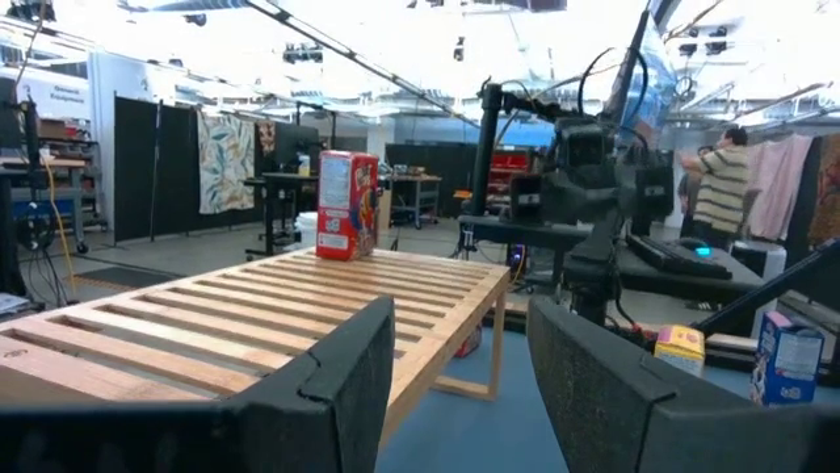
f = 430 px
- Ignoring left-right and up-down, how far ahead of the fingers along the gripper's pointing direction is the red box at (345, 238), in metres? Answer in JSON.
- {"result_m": 0.345}
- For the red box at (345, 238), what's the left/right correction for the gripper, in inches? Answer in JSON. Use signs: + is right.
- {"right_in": -3.8}
